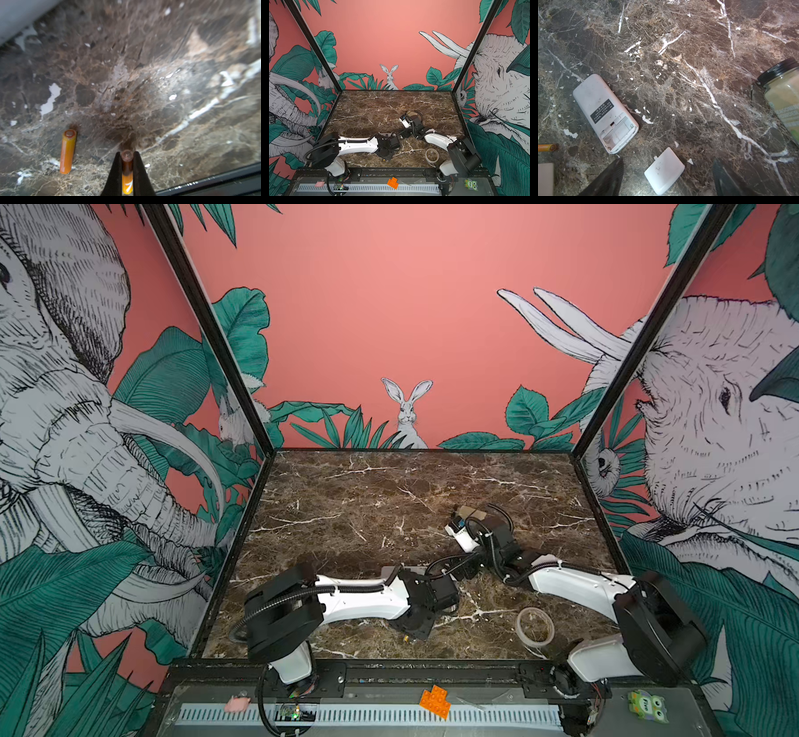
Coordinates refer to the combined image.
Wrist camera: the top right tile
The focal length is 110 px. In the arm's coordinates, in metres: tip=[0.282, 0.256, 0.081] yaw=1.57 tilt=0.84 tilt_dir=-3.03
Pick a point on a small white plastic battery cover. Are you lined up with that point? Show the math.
Small white plastic battery cover: at (664, 176)
Where the gripper would land if lowered vertically: (671, 157)
Offset right in the picture ~ -0.010 m
Offset up in the picture ~ -0.021 m
Picture right, in the arm's axes = (cos(yaw), sin(yaw)) = (cos(1.57), sin(1.57)) = (0.001, 1.000)
Picture up, in the arm's axes = (-sin(yaw), cos(yaw)) = (-1.000, 0.001)
Move = offset right * picture right + offset up * picture up = -0.010 * (0.001, 1.000) + (-0.021) * (-1.000, 0.001) = (0.021, -0.010) m
Goal = tip + move = (0.282, 0.256) + (0.021, -0.010) = (0.303, 0.246) m
Length of the move = sqrt(0.021**2 + (-0.010)**2) = 0.023 m
Lined up (within 0.02 m)? 0.023 >= 0.02, so no
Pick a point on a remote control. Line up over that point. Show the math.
Remote control: at (600, 105)
Where the gripper would land if lowered vertically: (671, 157)
Offset right in the picture ~ -0.113 m
Offset up in the picture ~ 0.073 m
Picture right, in the arm's axes = (cos(yaw), sin(yaw)) = (cos(1.57), sin(1.57)) = (0.001, 1.000)
Picture up, in the arm's axes = (-sin(yaw), cos(yaw)) = (-1.000, 0.001)
Move = offset right * picture right + offset up * picture up = -0.113 * (0.001, 1.000) + 0.073 * (-1.000, 0.001) = (-0.073, -0.113) m
Goal = tip + move = (0.282, 0.256) + (-0.073, -0.113) = (0.209, 0.143) m
Length of the move = sqrt((-0.073)**2 + (-0.113)**2) = 0.135 m
Lined up before moving (within 0.02 m)? 0.135 >= 0.02, so no
